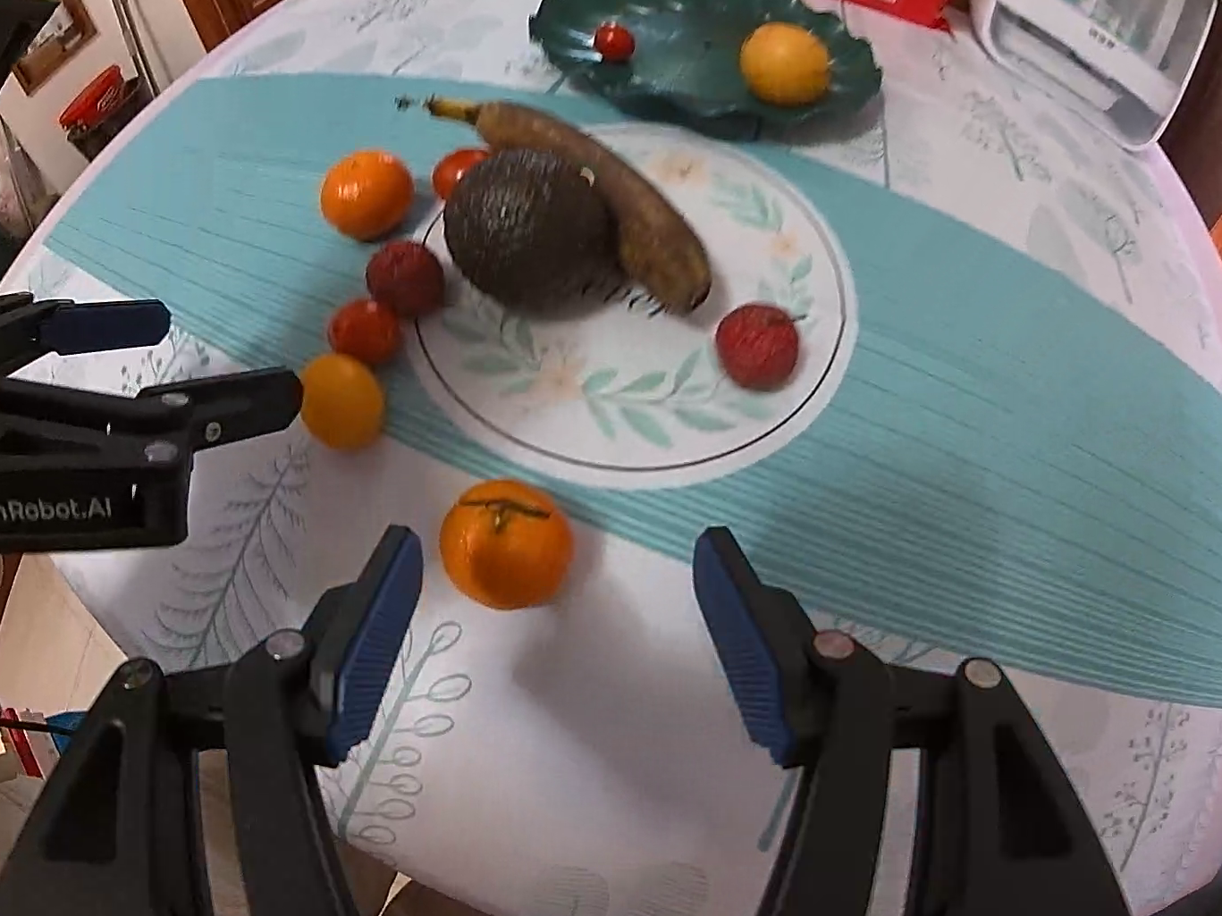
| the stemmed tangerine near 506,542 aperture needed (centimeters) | 4 |
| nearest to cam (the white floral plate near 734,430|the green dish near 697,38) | white floral plate |
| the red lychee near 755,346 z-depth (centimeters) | 18 |
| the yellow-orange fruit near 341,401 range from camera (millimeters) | 180 |
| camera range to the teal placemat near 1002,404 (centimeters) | 19 |
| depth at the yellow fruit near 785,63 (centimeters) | 25 |
